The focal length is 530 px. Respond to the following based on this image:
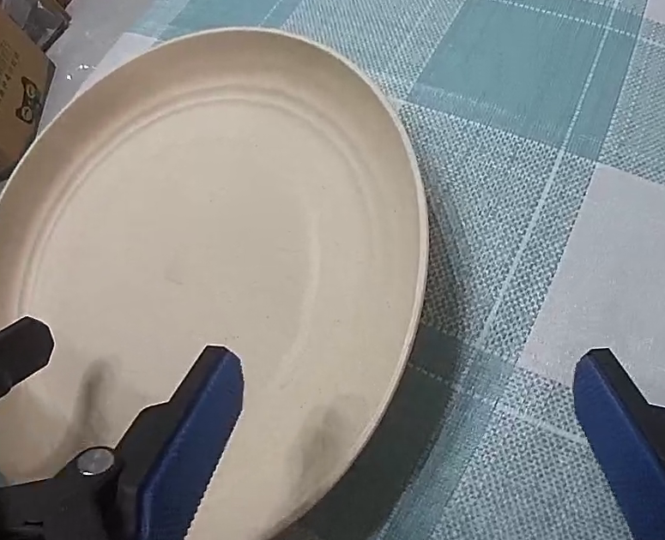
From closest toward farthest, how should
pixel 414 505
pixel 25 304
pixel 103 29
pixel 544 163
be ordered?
pixel 414 505, pixel 544 163, pixel 25 304, pixel 103 29

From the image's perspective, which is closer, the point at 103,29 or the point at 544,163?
the point at 544,163

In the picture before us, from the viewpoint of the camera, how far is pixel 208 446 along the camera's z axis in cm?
9.5

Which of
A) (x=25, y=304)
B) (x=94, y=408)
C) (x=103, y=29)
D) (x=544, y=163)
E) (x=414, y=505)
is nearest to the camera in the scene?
(x=414, y=505)

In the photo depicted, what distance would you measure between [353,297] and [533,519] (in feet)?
0.269

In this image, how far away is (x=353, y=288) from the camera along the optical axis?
15.4cm

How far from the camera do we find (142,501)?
0.234 feet

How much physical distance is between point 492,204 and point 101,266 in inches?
5.85

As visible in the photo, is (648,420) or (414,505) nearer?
(648,420)

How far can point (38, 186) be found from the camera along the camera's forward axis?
0.209 metres

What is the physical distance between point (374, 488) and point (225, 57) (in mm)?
162

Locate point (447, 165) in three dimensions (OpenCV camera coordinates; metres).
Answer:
(0.038, -0.035, 0.170)

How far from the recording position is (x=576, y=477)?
0.125 meters

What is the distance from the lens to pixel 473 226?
0.522 ft

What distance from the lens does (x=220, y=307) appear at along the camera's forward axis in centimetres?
17.3

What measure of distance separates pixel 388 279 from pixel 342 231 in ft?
0.086

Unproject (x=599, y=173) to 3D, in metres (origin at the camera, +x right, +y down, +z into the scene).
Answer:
(0.085, -0.030, 0.151)

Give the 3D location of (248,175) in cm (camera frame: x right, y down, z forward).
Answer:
(-3.1, -3.4, 19.0)

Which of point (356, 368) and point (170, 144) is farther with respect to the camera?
point (170, 144)

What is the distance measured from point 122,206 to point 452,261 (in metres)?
0.131

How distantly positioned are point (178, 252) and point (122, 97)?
77mm

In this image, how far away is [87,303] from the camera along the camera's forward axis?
0.193 meters

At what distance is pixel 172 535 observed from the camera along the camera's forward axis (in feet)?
0.251
